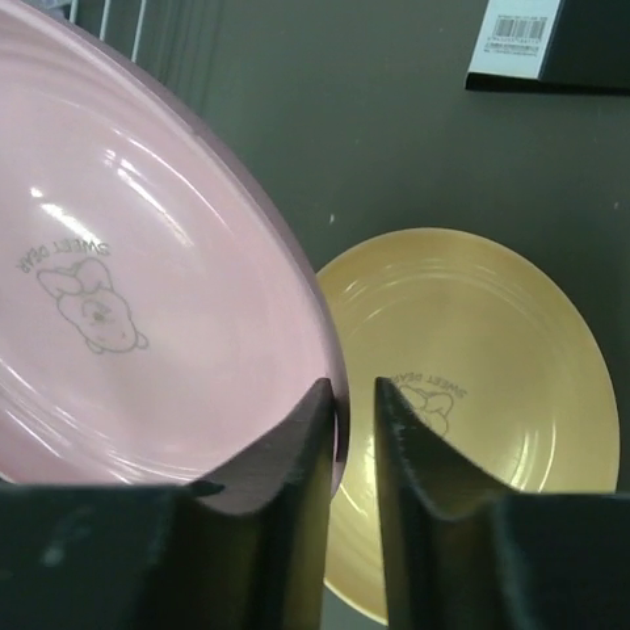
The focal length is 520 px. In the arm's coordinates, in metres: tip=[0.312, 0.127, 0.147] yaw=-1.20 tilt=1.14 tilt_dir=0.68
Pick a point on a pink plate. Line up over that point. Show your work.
Pink plate: at (138, 320)
Going straight down, the gripper lands at: (496, 399)
Gap right in the image ≈ -0.070 m
Gap up in the image ≈ 0.022 m
Image right, in the arm's axes = (cos(yaw), sin(yaw)) = (cos(-1.20), sin(-1.20)) = (0.362, -0.932)
Image up, in the arm's axes = (-sin(yaw), cos(yaw)) = (0.932, 0.362)
Move = gap right * image right + gap up * image up = -0.070 * (0.362, -0.932) + 0.022 * (0.932, 0.362) = (-0.005, 0.073) m
Target = tip + move = (0.312, 0.127) + (-0.005, 0.073) = (0.307, 0.200) m
Length of the move = sqrt((-0.005)^2 + 0.073^2) = 0.073 m
Already lined up (within 0.02 m)? 0.073 >= 0.02, so no
